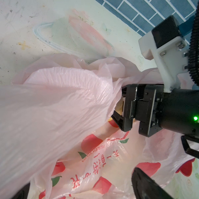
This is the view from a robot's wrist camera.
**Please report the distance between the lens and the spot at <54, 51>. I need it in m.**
0.274 meters

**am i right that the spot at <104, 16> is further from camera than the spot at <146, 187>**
yep

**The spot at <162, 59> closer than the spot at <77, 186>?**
nope

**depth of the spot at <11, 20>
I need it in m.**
0.232 meters

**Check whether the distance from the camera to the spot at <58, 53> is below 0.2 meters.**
nope

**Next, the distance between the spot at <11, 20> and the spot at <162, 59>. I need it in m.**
0.307 meters

